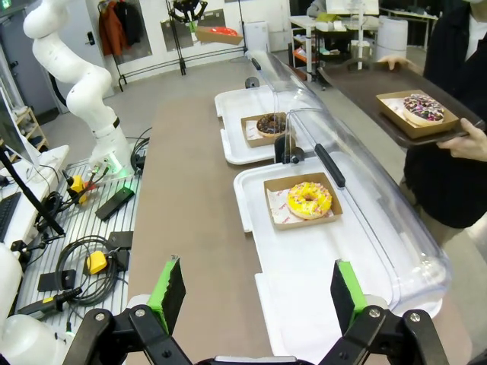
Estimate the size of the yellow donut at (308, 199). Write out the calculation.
Physical size ≈ 9.1 cm
Opposite edges: (288, 201), (331, 201)
Apparent size = 331 − 288 = 43 px
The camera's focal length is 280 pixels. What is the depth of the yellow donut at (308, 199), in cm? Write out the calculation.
Depth = focal length × physical size / apparent size = 280 × 9.1 / 43 = 59.3 cm
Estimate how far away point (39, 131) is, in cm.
280.1
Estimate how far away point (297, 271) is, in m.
0.477
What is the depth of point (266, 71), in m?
0.722
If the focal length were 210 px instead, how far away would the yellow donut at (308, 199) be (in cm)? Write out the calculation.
Depth = focal length × physical size / apparent size = 210 × 9.1 / 43 = 44.4 cm
